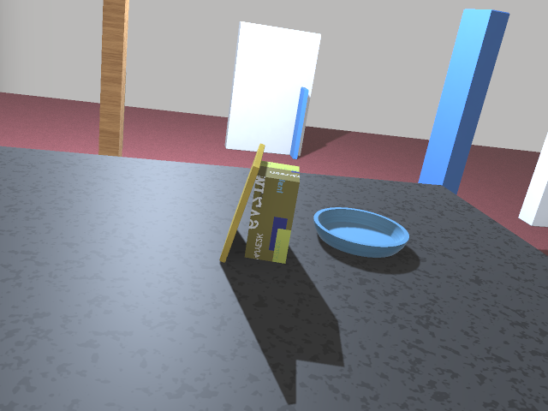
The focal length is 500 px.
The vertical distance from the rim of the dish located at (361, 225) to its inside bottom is 1.4 centimetres.
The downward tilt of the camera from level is 20 degrees.
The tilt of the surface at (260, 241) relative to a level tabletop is 90 degrees.
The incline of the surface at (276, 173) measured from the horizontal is 0 degrees.
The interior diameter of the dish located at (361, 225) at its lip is 9.6 centimetres.
